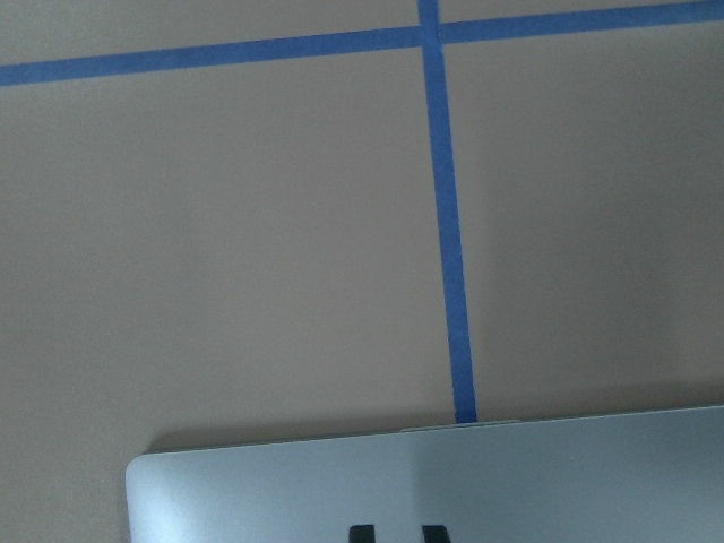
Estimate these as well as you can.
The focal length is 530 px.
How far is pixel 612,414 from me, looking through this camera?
~23.9 centimetres
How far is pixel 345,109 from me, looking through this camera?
~24.9 centimetres
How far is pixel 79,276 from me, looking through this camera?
~25.1 centimetres
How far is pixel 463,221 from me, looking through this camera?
~24.7 centimetres
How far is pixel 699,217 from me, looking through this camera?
~24.4 centimetres
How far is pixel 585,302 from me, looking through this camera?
~24.5 centimetres
